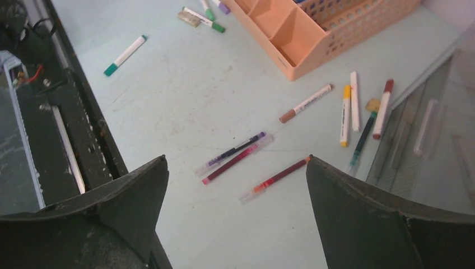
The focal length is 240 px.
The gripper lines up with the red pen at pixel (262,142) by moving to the right.
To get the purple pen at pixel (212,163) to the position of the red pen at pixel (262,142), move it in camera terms 89 mm right, 36 mm up and 11 mm forward.
